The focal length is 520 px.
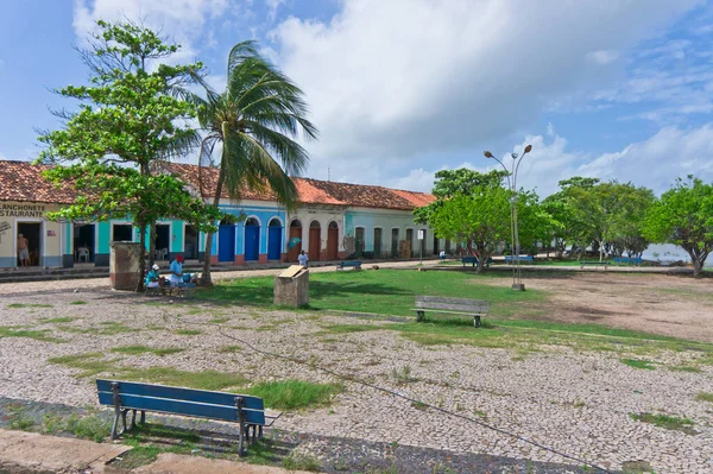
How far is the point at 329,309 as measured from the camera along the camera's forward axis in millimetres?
12445

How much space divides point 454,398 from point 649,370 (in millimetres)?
3219

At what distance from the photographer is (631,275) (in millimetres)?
27172

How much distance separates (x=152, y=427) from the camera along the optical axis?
4734mm

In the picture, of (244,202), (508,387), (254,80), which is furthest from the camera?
(244,202)

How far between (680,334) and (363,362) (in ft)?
24.6

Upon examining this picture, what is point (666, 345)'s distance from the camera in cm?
901

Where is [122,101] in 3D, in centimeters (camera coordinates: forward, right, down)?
(1381, -621, -361)

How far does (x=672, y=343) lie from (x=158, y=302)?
36.5 feet

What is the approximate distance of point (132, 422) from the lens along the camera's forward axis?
4.68 metres

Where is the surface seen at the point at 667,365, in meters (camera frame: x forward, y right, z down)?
(7.35, 4.40, 1.82)

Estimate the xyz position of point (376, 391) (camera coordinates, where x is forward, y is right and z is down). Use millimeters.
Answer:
(5789, 219, 1723)

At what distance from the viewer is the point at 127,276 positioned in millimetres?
15320

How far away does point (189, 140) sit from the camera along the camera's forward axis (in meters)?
16.0

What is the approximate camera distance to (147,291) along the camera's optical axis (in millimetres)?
14219

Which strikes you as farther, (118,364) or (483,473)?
(118,364)

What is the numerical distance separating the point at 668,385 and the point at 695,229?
75.9ft

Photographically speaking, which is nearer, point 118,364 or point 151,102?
point 118,364

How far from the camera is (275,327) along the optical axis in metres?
9.66

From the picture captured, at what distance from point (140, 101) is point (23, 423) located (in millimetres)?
10940

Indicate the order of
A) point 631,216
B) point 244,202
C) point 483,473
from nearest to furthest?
1. point 483,473
2. point 244,202
3. point 631,216

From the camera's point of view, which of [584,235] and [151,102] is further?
[584,235]

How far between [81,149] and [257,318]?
6780 mm
